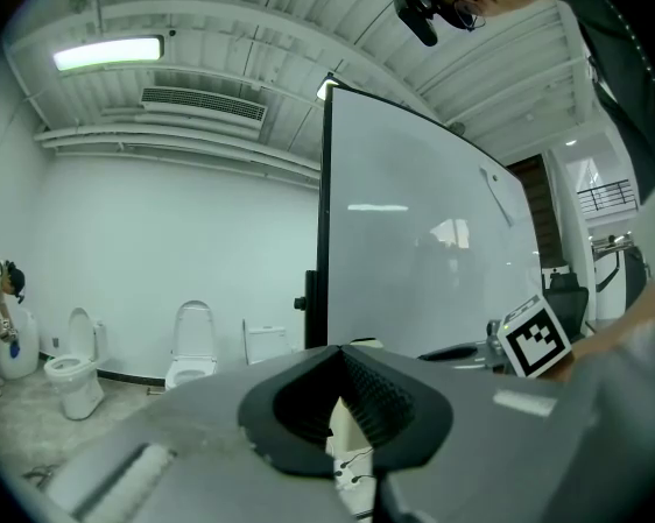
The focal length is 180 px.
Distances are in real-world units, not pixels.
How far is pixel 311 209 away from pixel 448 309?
6.807ft

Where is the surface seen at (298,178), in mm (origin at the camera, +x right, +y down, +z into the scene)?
(-368, -1054, 2093)

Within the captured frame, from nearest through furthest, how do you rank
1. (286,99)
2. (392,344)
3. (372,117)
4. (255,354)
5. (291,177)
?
(392,344) < (372,117) < (286,99) < (255,354) < (291,177)

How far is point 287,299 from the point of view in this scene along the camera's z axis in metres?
2.00

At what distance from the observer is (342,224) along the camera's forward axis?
13.21 inches

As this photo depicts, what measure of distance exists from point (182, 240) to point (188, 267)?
291 mm

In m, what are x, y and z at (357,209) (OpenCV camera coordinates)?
(0.061, -0.108, 0.348)

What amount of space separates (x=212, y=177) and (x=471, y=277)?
239.3 centimetres

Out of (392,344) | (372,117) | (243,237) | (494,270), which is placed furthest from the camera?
(243,237)

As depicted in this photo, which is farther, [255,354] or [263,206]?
[263,206]

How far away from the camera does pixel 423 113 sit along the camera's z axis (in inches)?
45.35

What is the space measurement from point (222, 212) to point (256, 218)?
15.72 inches

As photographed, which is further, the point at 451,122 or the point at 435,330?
the point at 451,122

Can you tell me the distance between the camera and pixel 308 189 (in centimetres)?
221.4

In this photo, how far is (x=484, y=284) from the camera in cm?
42.2

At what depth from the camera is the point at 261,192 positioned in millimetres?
1956

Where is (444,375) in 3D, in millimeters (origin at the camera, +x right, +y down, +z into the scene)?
(53, 53, 64)

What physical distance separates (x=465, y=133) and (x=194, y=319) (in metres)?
3.35

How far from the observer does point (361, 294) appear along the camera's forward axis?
32.9 centimetres

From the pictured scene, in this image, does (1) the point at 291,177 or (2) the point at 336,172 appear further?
(1) the point at 291,177

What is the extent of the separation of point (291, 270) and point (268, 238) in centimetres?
46.9

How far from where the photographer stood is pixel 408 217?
0.38 m

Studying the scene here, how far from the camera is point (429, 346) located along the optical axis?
355 millimetres
